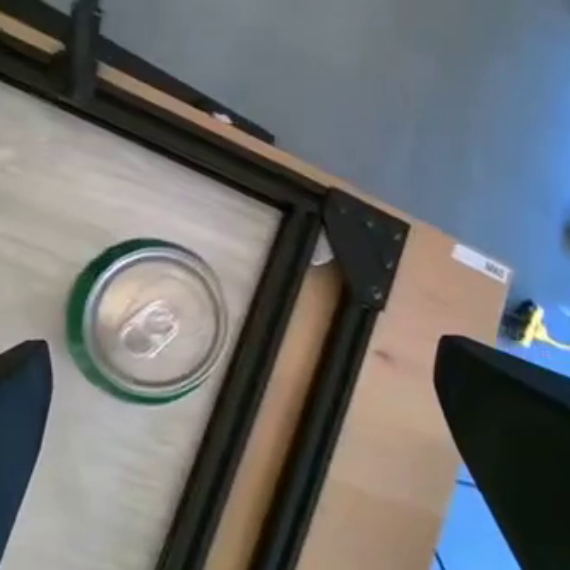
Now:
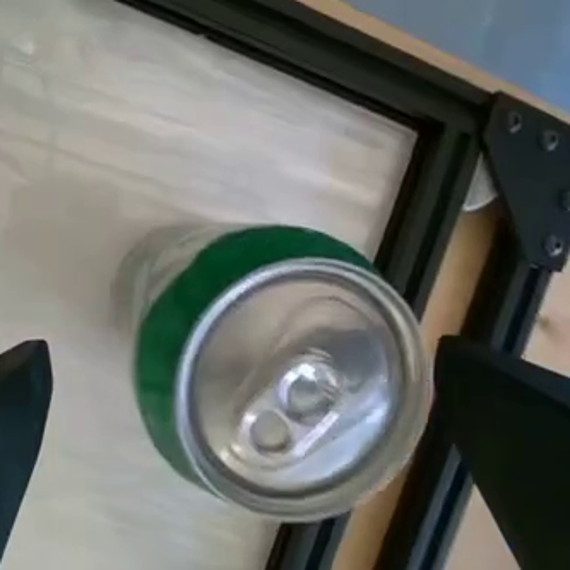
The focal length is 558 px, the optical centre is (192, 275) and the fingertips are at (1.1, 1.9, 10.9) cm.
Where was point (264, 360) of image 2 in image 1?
[134, 304]
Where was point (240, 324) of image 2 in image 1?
[121, 284]
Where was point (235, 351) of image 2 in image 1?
[118, 298]
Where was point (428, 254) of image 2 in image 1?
[287, 293]
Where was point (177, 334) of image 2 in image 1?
[87, 289]
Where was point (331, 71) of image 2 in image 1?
[221, 168]
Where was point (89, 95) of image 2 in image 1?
[56, 175]
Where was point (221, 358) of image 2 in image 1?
[110, 302]
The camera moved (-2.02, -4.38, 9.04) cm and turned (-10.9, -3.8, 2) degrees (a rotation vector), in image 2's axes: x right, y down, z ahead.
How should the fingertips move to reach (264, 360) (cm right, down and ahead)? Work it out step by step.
Same point in image 1: (134, 304)
Lens distortion: small
Corrected for the turn = (134, 304) rotated by (10.9, 3.8, -2) degrees = (170, 199)
Shift in y = 199 - 360 = -161 px
Pixels from centre = 199 - 275 = -76 px
Depth = (focal length × move down - pixels from centre × move ahead) / shift = (558 × (-4.38) - (-76) × 9.04) / (-161) = (-2444.04 - (-687.04)) / (-161) = -1757 / (-161) = 10.9 cm
Right of the camera = (x - centre x) × depth / focal length = (264 - 192) × 10.9 / 558 = 1.4 cm
Down from the camera = (y - centre y) × depth / focal length = (360 - 275) × 10.9 / 558 = 1.7 cm
From the fingertips = (right, down, depth) - fingertips = (1.4, 1.7, 10.9) - (1.1, 1.9, 10.9) = (0.3, -0.2, 0.0) cm
Is that point where the fingertips would close? yes
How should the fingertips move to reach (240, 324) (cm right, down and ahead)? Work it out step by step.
Same point in image 1: (121, 284)
Lens distortion: small
Corrected for the turn = (121, 284) rotated by (10.9, 3.8, -2) degrees = (156, 179)
Shift in y = 179 - 324 = -145 px
Pixels from centre = 179 - 275 = -96 px
Depth = (focal length × move down - pixels from centre × move ahead) / shift = (558 × (-4.38) - (-96) × 9.04) / (-145) = (-2444.04 - (-867.84)) / (-145) = -1576.2 / (-145) = 10.9 cm
Right of the camera = (x - centre x) × depth / focal length = (240 - 192) × 10.9 / 558 = 0.9 cm
Down from the camera = (y - centre y) × depth / focal length = (324 - 275) × 10.9 / 558 = 1.0 cm
From the fingertips = (right, down, depth) - fingertips = (0.9, 1.0, 10.9) - (1.1, 1.9, 10.9) = (-0.2, -0.9, 0.0) cm
Is that point where the fingertips would close? yes
